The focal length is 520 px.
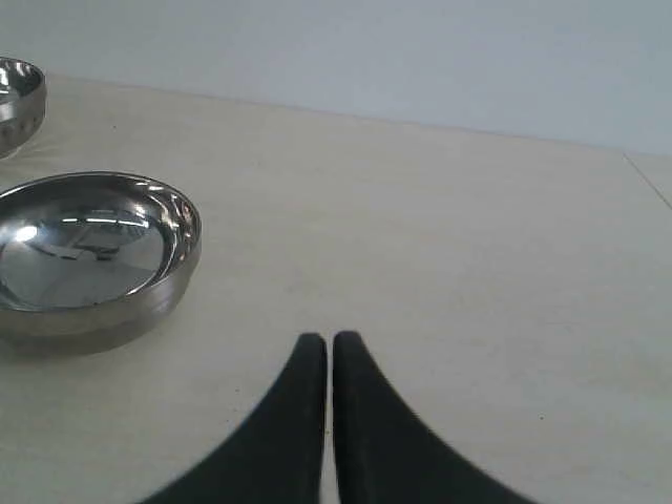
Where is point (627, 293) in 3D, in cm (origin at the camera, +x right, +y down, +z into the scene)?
(24.4, 5.3, 43.5)

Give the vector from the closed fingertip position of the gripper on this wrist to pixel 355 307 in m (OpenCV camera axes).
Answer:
(0.016, 0.025, 0.261)

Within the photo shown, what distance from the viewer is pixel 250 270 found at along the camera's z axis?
15.73 inches

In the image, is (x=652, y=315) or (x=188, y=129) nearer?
(x=652, y=315)

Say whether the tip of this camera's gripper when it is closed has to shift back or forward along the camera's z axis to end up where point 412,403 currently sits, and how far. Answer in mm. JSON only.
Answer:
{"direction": "forward", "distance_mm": 198}

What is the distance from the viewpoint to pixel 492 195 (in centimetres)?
54.3

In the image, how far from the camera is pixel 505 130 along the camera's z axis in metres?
0.68

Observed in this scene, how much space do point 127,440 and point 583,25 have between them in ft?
2.01

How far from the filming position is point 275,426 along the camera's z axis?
0.08 meters

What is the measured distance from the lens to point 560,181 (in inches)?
23.18

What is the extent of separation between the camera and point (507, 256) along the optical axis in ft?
1.50

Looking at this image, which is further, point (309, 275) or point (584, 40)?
point (584, 40)

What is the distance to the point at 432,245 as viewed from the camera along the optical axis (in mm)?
457

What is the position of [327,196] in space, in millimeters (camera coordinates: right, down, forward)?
(-7, -32, 501)

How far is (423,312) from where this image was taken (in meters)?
0.39

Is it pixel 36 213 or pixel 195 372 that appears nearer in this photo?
pixel 195 372

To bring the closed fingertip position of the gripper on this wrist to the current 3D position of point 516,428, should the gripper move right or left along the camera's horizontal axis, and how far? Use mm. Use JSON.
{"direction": "right", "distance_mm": 109}

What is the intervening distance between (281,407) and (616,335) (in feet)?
1.25

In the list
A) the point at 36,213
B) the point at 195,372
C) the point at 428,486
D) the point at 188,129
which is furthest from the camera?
the point at 188,129

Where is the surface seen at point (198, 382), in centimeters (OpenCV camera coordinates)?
(-8.1, 9.1, 31.2)

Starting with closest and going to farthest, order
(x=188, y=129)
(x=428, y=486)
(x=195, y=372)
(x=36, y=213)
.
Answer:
(x=428, y=486), (x=195, y=372), (x=36, y=213), (x=188, y=129)

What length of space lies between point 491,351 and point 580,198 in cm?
27.7

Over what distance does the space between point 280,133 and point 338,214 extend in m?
0.17

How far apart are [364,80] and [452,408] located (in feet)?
1.46

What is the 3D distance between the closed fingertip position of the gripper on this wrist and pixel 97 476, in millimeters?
204

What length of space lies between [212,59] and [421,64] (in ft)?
0.84

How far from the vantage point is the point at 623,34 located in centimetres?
60.0
